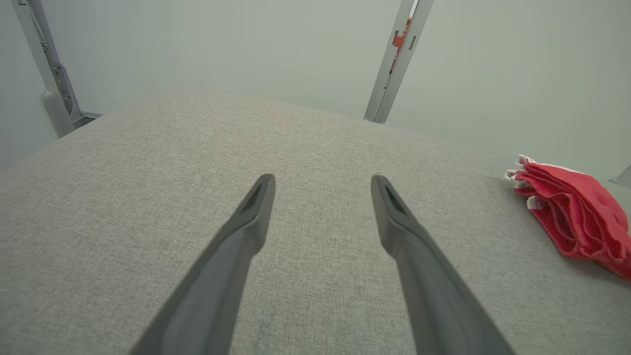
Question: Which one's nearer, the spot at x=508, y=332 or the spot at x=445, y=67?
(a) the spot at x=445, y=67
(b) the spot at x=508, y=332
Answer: (b) the spot at x=508, y=332

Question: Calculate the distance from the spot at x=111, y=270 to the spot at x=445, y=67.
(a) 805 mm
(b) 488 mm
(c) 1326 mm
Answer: (a) 805 mm

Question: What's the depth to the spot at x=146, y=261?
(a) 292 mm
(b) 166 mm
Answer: (b) 166 mm

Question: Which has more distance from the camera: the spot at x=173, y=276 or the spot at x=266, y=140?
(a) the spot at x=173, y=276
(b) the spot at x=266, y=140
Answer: (b) the spot at x=266, y=140

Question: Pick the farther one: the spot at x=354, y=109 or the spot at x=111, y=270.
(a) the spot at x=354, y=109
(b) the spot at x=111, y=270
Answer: (a) the spot at x=354, y=109

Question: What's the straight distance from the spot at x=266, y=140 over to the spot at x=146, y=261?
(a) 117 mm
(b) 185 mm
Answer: (b) 185 mm

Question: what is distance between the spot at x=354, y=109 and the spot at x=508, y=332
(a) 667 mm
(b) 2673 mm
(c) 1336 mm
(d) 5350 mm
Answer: (a) 667 mm

